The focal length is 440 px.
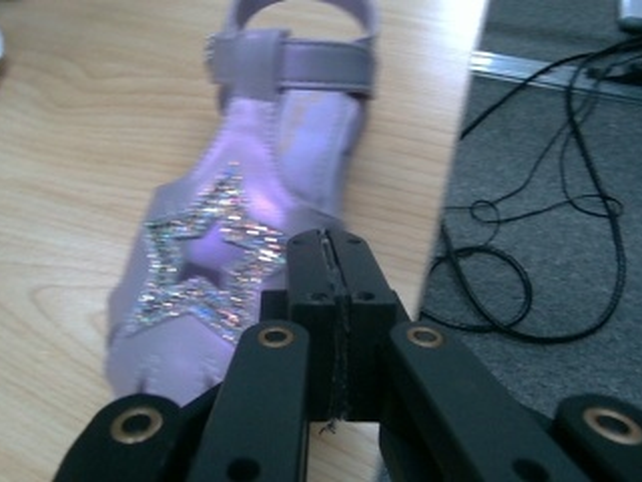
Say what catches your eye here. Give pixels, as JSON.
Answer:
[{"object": "smooth lilac sandal", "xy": [263, 181]}, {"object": "glittery star cut-out", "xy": [207, 266]}]

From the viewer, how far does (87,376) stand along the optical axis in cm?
14.1

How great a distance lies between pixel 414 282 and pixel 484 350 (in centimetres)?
70.3

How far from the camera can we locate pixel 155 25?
0.253 meters

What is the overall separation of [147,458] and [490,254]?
2.988ft

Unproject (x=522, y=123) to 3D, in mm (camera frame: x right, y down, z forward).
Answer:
(474, -278, 1069)

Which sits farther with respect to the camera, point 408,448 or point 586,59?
point 586,59

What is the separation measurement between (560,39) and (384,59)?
125.9cm

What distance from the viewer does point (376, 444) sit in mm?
129

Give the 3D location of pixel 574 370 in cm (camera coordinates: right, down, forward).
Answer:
(42.7, 21.9, 77.1)

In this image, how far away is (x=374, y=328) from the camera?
7.9 cm

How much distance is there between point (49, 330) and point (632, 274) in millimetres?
983

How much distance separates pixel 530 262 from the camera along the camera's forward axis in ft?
2.880

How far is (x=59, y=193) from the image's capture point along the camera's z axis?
0.183 metres

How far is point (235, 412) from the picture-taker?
54 millimetres

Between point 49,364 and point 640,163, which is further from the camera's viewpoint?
point 640,163

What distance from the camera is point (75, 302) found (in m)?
0.155

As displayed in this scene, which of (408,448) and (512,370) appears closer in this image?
(408,448)
